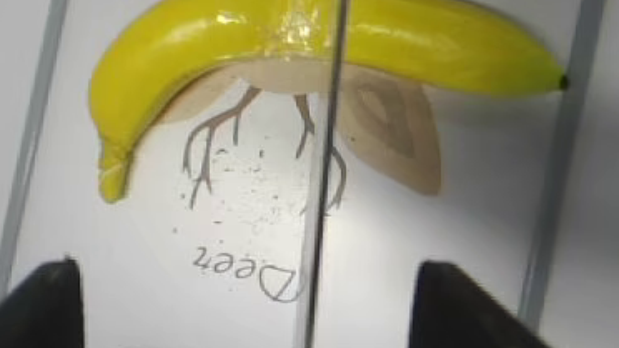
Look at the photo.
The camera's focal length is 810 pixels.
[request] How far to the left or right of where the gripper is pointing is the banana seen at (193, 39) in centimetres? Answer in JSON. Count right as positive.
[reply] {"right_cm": -1.7}
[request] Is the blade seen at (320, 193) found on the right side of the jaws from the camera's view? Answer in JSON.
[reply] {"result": true}
